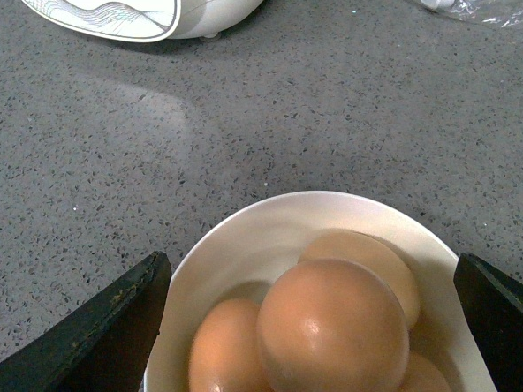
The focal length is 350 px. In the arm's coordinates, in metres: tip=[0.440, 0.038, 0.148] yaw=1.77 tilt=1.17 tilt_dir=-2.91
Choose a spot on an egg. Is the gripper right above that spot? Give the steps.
Egg: at (332, 332)
Spot straight below the gripper: (304, 264)
Offset right in the picture ~ 0.006 m
Offset up in the picture ~ -0.020 m
Picture right, in the arm's axes = (cos(yaw), sin(yaw)) = (cos(1.77), sin(1.77)) = (-0.198, 0.980)
Picture up, in the arm's axes = (-sin(yaw), cos(yaw)) = (-0.980, -0.198)
Move = offset right * picture right + offset up * picture up = 0.006 * (-0.198, 0.980) + (-0.020) * (-0.980, -0.198) = (0.018, 0.010) m
Target = tip + move = (0.440, 0.038) + (0.018, 0.010) = (0.458, 0.048) m
Length of the move = sqrt(0.018**2 + 0.010**2) = 0.021 m
Lined up (within 0.02 m)? 0.021 >= 0.02, so no
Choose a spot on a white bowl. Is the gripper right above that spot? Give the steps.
White bowl: at (244, 254)
Spot straight below the gripper: (304, 264)
Offset right in the picture ~ -0.024 m
Offset up in the picture ~ 0.022 m
Picture right, in the arm's axes = (cos(yaw), sin(yaw)) = (cos(1.77), sin(1.77)) = (-0.198, 0.980)
Picture up, in the arm's axes = (-sin(yaw), cos(yaw)) = (-0.980, -0.198)
Move = offset right * picture right + offset up * picture up = -0.024 * (-0.198, 0.980) + 0.022 * (-0.980, -0.198) = (-0.017, -0.028) m
Target = tip + move = (0.440, 0.038) + (-0.017, -0.028) = (0.423, 0.010) m
Length of the move = sqrt((-0.017)**2 + (-0.028)**2) = 0.033 m
Lined up (within 0.02 m)? 0.033 >= 0.02, so no
